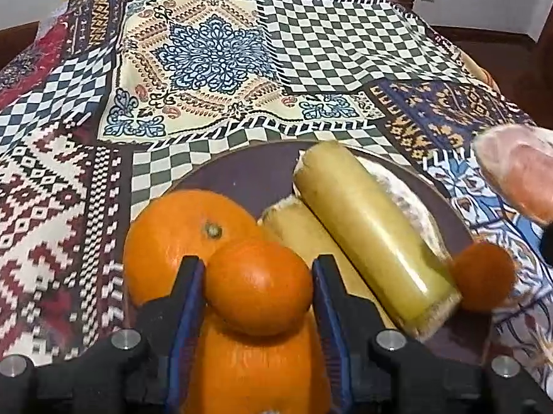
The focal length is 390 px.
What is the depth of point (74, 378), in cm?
6.7
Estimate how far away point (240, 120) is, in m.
0.297
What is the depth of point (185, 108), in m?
0.326
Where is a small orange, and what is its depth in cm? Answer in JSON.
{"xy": [258, 284], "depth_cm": 10.5}
